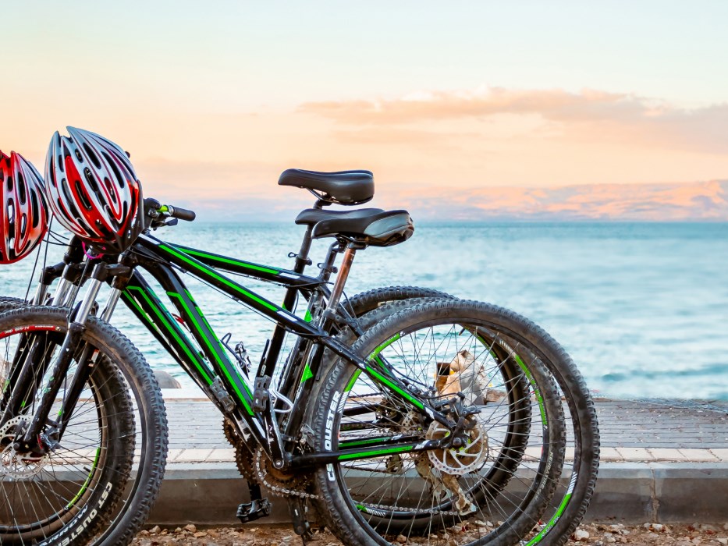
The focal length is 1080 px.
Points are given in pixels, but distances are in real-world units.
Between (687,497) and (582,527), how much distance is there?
1.48ft

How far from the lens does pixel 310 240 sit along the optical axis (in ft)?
12.5

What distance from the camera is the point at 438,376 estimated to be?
13.7 feet

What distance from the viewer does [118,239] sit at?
3.52 m

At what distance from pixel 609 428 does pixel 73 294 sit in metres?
3.24

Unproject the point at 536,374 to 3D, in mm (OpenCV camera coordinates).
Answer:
(604, 354, 3742)

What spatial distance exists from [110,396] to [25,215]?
0.65 metres

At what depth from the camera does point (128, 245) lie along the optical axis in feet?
11.7

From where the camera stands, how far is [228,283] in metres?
3.66

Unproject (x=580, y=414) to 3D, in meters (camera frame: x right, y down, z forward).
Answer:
(0.76, 0.50, 3.76)

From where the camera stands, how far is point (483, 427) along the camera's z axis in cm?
381

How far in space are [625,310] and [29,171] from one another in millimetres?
32689

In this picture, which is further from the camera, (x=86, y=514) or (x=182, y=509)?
(x=182, y=509)

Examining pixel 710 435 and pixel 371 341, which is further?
pixel 710 435

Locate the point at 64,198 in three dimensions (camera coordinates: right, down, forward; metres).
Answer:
(-0.92, -0.23, 3.37)

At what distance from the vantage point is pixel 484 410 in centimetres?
416

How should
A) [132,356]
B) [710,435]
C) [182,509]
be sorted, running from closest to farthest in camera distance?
[132,356] < [182,509] < [710,435]

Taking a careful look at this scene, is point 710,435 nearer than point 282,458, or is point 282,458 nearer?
point 282,458

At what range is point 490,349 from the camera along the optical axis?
3855mm

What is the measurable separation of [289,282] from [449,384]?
3.85ft

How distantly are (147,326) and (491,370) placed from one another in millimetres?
1249

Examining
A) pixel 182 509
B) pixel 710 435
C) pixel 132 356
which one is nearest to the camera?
pixel 132 356

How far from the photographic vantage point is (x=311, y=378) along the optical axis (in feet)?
12.2
